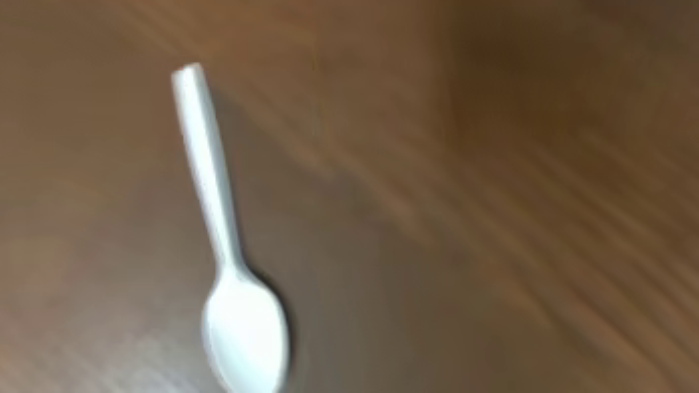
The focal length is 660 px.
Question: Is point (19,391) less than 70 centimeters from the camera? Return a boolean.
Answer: True

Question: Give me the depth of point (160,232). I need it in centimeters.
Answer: 32.3 centimeters.

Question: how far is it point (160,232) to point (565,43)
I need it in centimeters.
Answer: 22.1 centimeters.

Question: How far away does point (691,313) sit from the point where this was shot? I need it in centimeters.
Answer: 32.8 centimeters.

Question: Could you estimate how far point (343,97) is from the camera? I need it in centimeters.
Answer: 32.9 centimeters.

